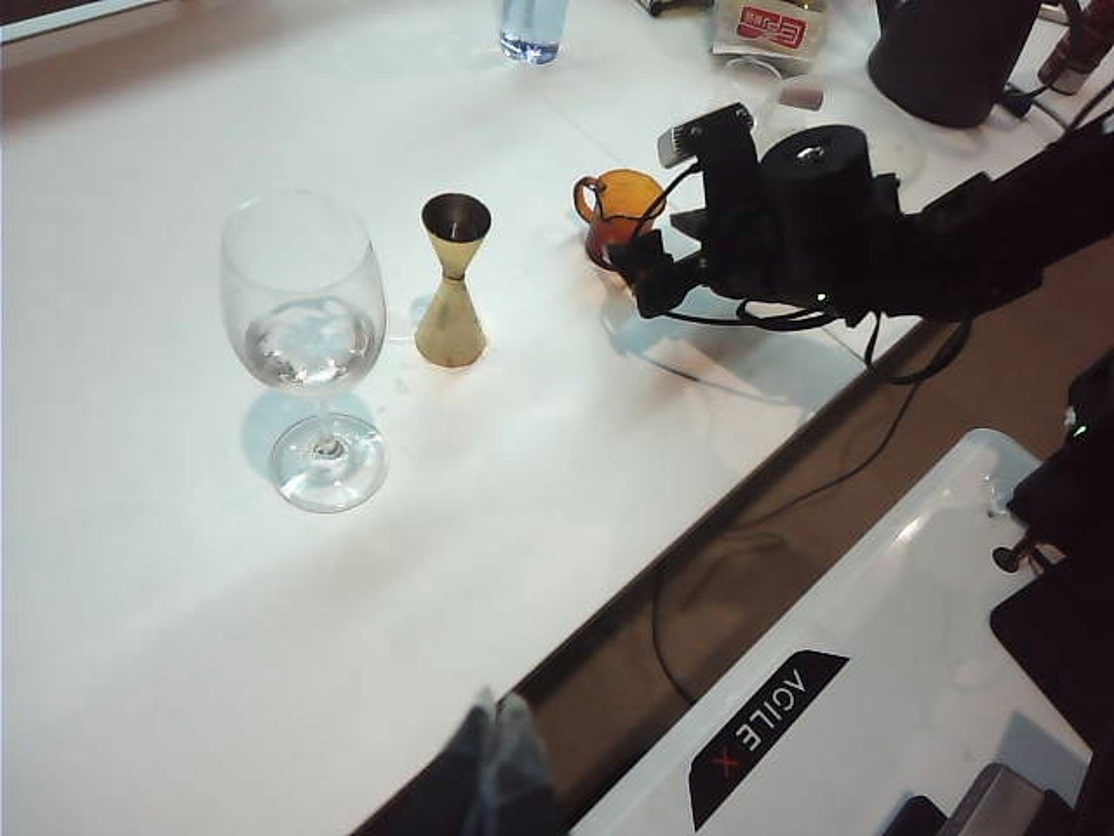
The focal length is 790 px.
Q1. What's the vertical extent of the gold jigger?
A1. 4.9 in

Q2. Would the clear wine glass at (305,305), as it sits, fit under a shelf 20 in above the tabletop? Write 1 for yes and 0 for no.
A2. 1

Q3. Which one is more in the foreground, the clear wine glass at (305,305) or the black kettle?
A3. the clear wine glass

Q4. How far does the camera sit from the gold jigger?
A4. 22.2 in

